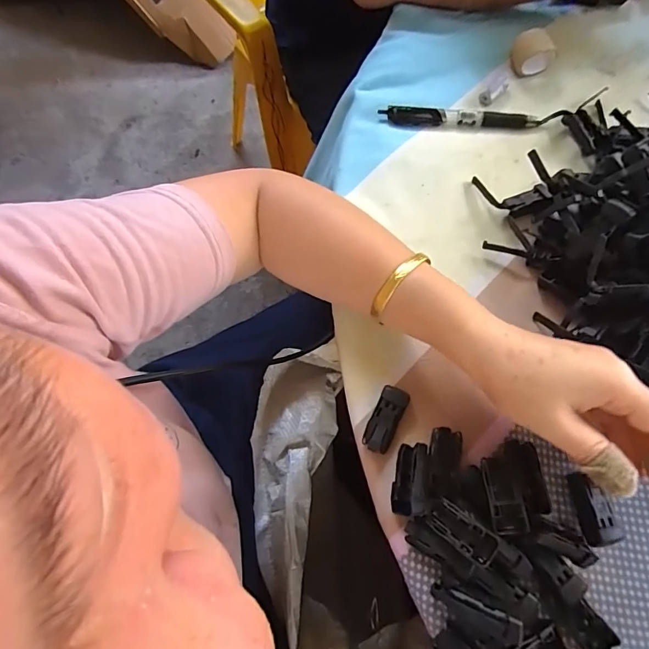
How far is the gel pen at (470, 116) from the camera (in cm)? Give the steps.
Edges: (378, 112), (543, 122)
True span parallel to the image plane ≈ 14.9 cm
Span in pixels = √((543 − 378)² + (122 − 112)²) = 165 px
Focal length ≈ 440 px
Distance = focal length × true span / span in pixels = 440 × 14.9 / 165 = 39.7 cm
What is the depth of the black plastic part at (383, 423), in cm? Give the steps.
Edges: (399, 388), (370, 451)
True span parallel to the image plane ≈ 4.9 cm
Span in pixels = √((399 − 370)² + (451 − 388)²) = 69 px
Distance = focal length × true span / span in pixels = 440 × 4.9 / 69 = 31.2 cm
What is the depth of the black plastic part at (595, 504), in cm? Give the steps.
Edges: (575, 471), (609, 545)
True span parallel to the image plane ≈ 5.4 cm
Span in pixels = √((609 − 575)² + (545 − 471)²) = 81 px
Distance = focal length × true span / span in pixels = 440 × 5.4 / 81 = 29.3 cm
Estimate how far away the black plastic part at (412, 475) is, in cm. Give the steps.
Edges: (409, 445), (406, 517)
True span parallel to the image plane ≈ 4.8 cm
Span in pixels = √((409 − 406)² + (517 − 445)²) = 72 px
Distance = focal length × true span / span in pixels = 440 × 4.8 / 72 = 29.3 cm
